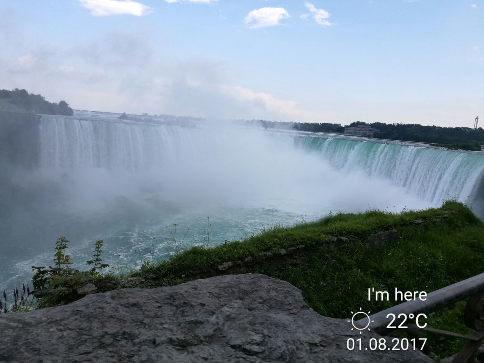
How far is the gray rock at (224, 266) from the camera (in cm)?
460.4
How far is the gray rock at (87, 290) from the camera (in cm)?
378.8
